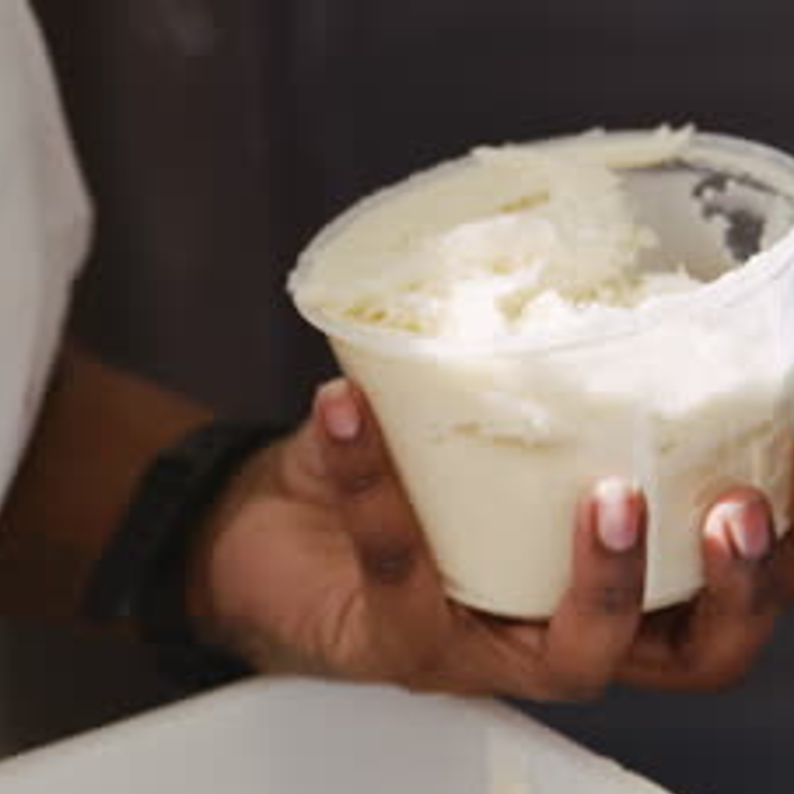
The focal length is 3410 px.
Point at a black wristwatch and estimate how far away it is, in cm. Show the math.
Location: (166, 550)
Endpoints: (159, 666), (208, 424)
Size in pixels = sqrt((208 - 159)^2 + (666 - 424)^2) = 247 px
Real size ≈ 6.1 cm
Distance from the camera = focal length * real size / size in pixels = 3410 * 6.1 / 247 = 84.2 cm
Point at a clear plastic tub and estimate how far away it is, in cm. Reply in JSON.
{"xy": [603, 386], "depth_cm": 67.9}
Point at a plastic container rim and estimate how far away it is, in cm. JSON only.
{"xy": [634, 320], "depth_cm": 66.9}
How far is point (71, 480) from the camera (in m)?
0.89
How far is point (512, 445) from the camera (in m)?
0.69
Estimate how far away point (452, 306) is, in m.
0.69
